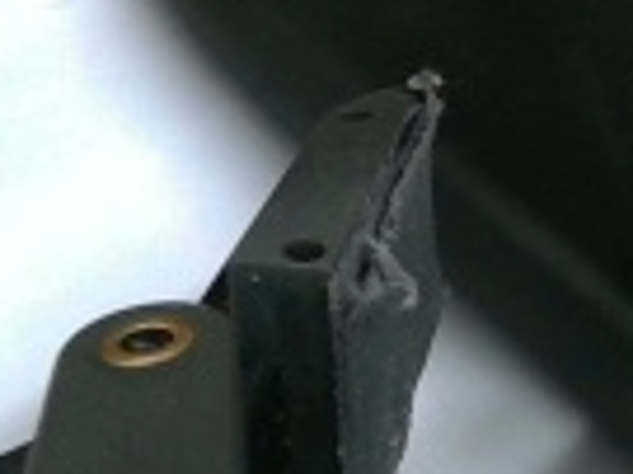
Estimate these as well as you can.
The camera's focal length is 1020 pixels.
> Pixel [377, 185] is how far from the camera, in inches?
It's about 3 in away.
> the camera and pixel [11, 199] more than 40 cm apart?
no
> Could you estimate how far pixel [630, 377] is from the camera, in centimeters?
Approximately 13 cm.
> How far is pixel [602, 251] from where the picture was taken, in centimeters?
Somewhere near 13 cm.
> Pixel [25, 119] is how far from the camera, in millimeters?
It's 174 mm away.
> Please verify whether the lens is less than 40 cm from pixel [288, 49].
yes
